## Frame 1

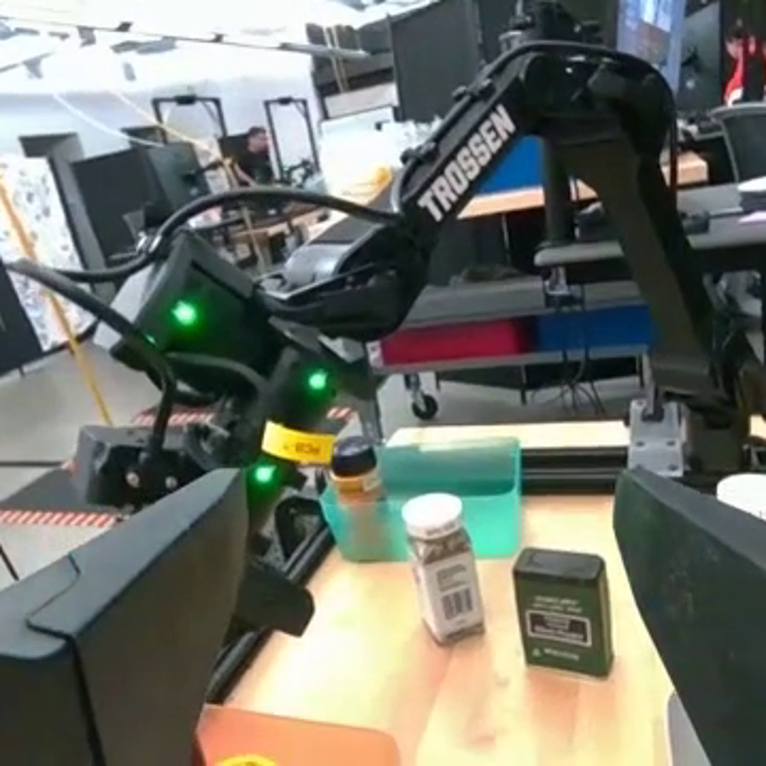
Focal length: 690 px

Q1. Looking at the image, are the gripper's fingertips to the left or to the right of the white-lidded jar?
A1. left

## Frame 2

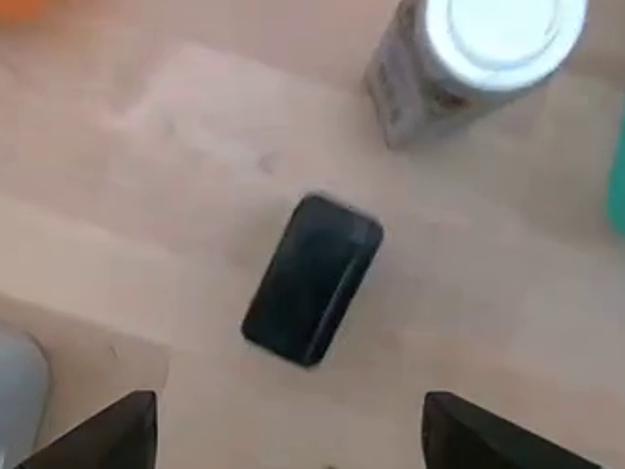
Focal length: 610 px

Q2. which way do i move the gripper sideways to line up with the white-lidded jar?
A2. right

